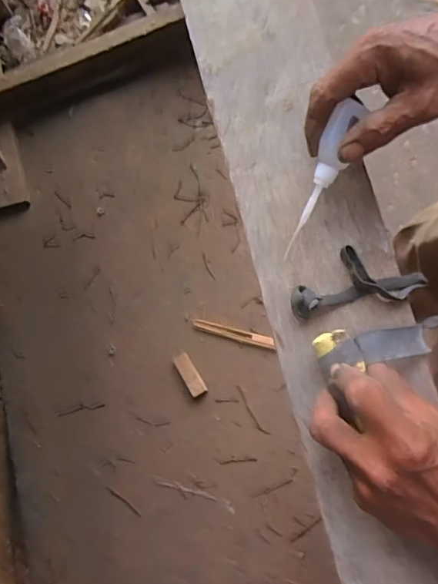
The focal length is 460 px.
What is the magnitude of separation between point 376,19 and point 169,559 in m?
1.557

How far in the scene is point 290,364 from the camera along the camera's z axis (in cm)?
38.3

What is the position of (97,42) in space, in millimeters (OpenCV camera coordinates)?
(-317, -650, 1228)

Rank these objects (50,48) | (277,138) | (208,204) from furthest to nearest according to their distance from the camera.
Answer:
(50,48)
(208,204)
(277,138)

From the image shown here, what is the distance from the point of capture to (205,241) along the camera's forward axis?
1239 millimetres

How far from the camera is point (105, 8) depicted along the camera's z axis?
1379 mm

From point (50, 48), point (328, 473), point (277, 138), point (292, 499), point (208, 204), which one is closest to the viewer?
point (328, 473)

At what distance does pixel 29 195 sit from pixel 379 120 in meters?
1.154

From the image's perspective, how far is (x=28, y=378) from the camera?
3.993 feet

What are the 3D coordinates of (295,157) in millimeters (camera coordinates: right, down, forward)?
(67, -117, 404)

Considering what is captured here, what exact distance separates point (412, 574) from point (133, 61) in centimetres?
127.9

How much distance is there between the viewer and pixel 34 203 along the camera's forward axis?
1.283 metres

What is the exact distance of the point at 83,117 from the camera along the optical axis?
4.256 ft

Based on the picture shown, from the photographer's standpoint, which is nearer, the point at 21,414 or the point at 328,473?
the point at 328,473

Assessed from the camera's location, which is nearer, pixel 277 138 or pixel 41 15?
pixel 277 138

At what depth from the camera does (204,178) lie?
4.153 ft

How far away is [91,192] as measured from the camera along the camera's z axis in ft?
4.240

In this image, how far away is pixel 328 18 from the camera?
1.354 metres

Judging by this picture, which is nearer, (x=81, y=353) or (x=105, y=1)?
(x=81, y=353)

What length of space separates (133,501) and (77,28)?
132.9cm

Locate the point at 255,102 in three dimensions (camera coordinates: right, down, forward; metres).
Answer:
(0.033, -0.170, 0.416)

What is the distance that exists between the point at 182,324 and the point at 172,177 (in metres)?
0.409

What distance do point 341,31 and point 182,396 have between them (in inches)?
43.60
